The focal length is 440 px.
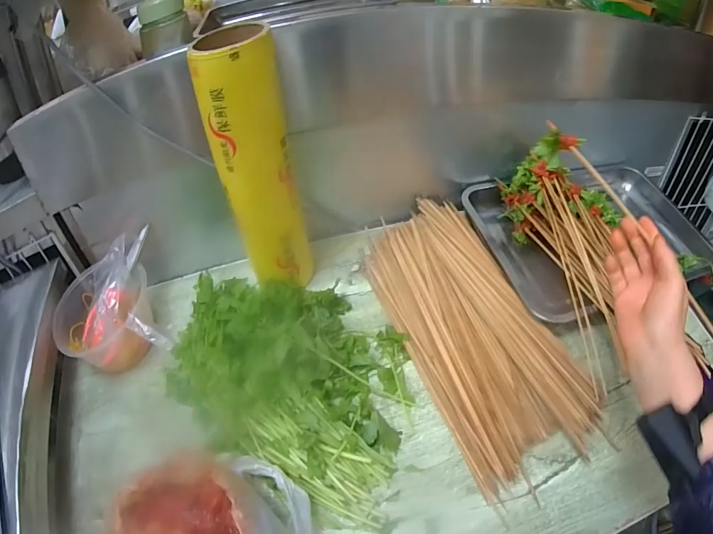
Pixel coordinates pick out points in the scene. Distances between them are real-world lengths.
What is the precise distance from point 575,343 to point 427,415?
8.72 inches

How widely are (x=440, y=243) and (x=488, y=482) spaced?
13.59 inches

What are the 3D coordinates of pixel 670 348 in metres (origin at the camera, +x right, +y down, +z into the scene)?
(0.265, 0.067, 0.296)

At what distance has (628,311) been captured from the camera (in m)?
0.358

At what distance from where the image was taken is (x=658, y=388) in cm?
29.3

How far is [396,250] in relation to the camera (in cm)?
64.7

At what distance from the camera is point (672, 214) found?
0.644 metres

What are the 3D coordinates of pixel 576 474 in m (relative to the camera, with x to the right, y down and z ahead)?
(0.238, 0.234, 0.402)

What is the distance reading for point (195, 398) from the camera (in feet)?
1.641

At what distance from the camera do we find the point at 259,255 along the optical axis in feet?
1.816

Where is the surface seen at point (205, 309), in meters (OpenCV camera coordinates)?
(-0.201, 0.051, 0.547)

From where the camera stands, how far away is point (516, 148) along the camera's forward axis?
0.666 meters

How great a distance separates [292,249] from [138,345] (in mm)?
261

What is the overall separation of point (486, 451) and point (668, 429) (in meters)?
0.222

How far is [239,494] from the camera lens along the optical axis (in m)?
0.362

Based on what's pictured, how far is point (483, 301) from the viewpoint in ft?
1.808
